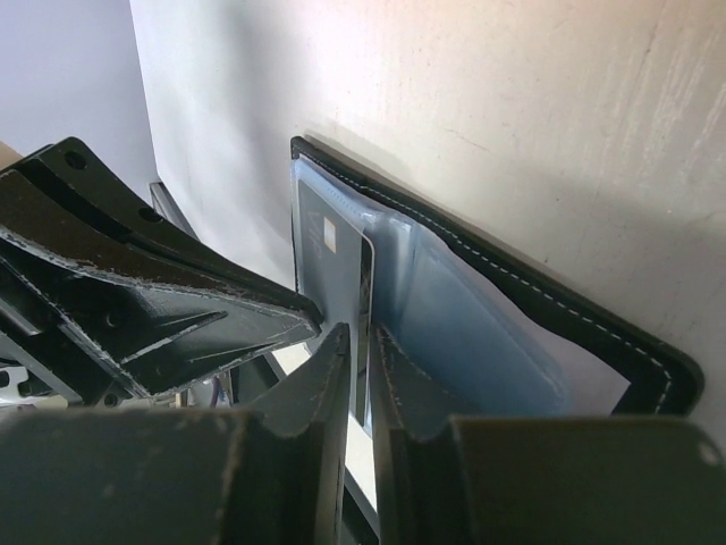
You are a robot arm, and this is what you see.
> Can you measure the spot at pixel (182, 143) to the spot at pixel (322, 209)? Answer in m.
The distance is about 0.314 meters.
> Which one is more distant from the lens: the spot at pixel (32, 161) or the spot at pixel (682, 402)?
That's the spot at pixel (32, 161).
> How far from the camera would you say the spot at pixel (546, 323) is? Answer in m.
Maybe 0.092 meters.
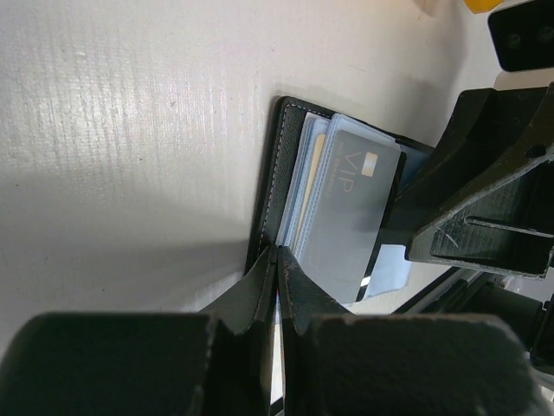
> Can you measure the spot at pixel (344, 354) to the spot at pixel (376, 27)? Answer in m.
The distance is about 0.175 meters.
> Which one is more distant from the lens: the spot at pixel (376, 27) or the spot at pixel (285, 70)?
That's the spot at pixel (376, 27).
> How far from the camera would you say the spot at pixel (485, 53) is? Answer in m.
Maybe 0.268 meters.
